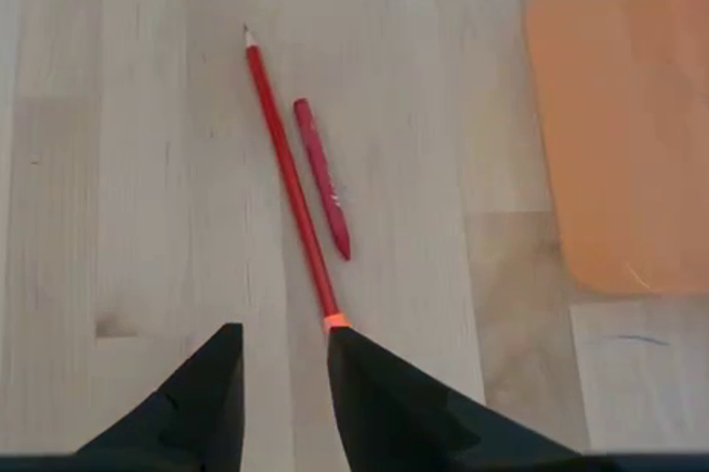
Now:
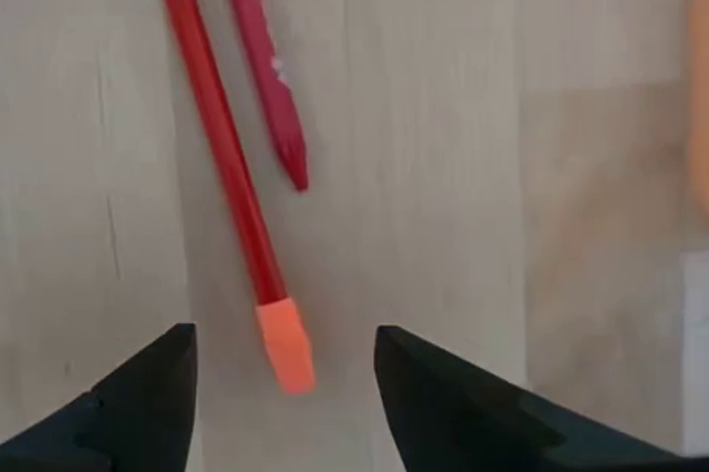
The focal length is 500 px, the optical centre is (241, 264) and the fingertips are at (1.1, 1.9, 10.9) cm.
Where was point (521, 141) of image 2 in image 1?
[465, 238]
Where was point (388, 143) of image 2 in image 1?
[393, 238]
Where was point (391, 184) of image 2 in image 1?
[395, 258]
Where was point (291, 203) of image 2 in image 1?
[342, 266]
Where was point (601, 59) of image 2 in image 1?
[504, 198]
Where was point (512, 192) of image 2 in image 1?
[462, 265]
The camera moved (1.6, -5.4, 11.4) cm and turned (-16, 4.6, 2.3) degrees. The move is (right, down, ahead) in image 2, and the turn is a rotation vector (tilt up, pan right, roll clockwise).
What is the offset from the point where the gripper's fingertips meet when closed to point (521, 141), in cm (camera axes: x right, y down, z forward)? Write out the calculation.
In image 1: (465, 238)
Lens distortion: small
Without the rotation = (465, 238) rotated by (16, -4.6, -2.3) degrees = (425, 87)
Parallax in x = 425 - 521 = -96 px
Pixels from centre = 425 - 241 = 184 px
Depth = (focal length · move right - pixels from centre · move ahead) / parallax = (500 · 1.6 - 184 · 11.4) / (-96) = (800 - 2097.6) / (-96) = -1297.6 / (-96) = 13.5 cm
Right of the camera = (x - centre x) · depth / focal length = (521 - 241) · 13.5 / 500 = 7.6 cm
Down from the camera = (y - centre y) · depth / focal length = (141 - 264) · 13.5 / 500 = -3.3 cm
Offset = (right, down, depth) - fingertips = (7.6, -3.3, 13.5) - (1.1, 1.9, 10.9) = (6.5, -5.2, 2.6) cm
If I closed now, would that point be between the fingertips? no
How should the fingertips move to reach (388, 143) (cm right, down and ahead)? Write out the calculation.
In image 1: (393, 238)
Lens distortion: too large to triangulate
Depth ≈ 13.2 cm
Right of the camera = (x - centre x) · depth / focal length = (388 - 241) · 13.2 / 500 = 3.9 cm
Down from the camera = (y - centre y) · depth / focal length = (143 - 264) · 13.2 / 500 = -3.2 cm
Offset = (right, down, depth) - fingertips = (3.9, -3.2, 13.2) - (1.1, 1.9, 10.9) = (2.8, -5.1, 2.3) cm
If I closed now, would that point be between the fingertips? no
